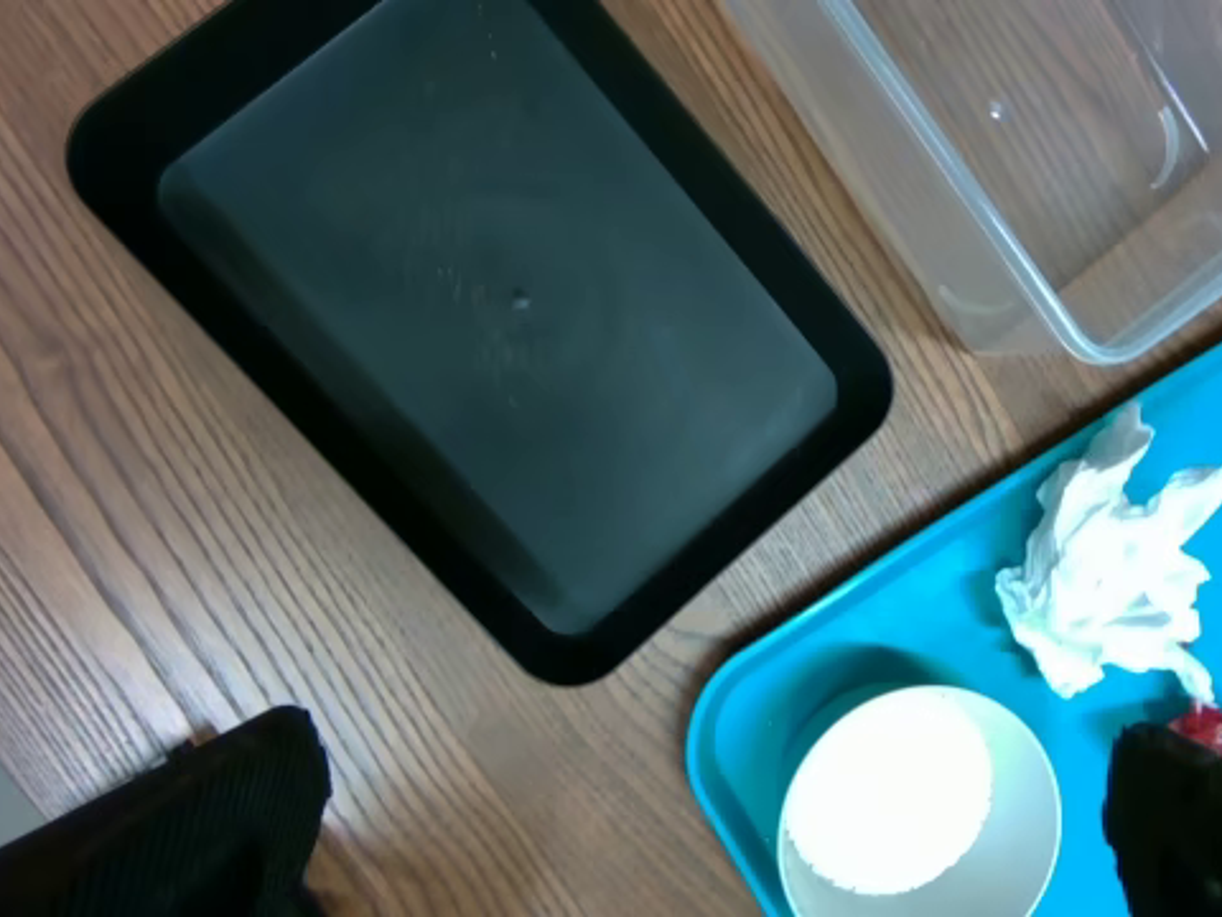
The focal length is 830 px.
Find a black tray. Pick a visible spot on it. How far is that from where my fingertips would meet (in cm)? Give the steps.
Where the fingertips would meet: pixel (711, 754), depth ≈ 9.5 cm
Black tray: pixel (418, 189), depth ≈ 33.6 cm
Ahead = object depth − fingertip depth = 33.6 − 9.5 = 24.1 cm
Right of the fingertips ≈ -12.2 cm
Down from the fingertips ≈ -14.5 cm
Total distance = √(ahead² + right² + down²) = √(24.1² + (-12.2)² + (-14.5)²) = 30.7 cm
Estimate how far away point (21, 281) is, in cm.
31.3
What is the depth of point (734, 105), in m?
0.357
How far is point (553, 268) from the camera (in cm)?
34.6
